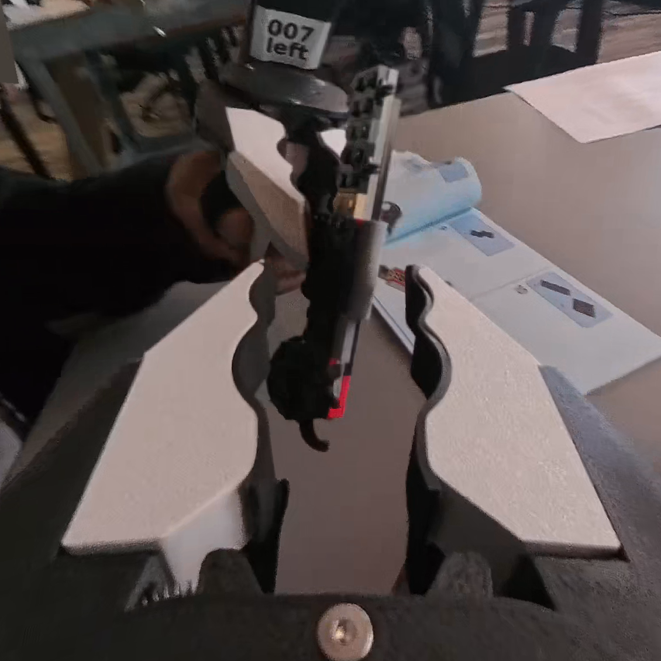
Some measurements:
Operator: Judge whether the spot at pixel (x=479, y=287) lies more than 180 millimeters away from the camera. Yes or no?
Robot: yes
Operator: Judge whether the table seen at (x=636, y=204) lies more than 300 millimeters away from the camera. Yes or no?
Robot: yes
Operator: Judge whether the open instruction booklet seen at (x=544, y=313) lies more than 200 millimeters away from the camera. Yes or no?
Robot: yes
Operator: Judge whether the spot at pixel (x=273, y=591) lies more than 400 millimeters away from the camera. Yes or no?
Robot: no
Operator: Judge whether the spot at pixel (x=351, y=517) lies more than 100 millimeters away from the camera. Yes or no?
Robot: yes
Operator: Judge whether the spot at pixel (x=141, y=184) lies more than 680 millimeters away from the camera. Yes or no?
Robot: no
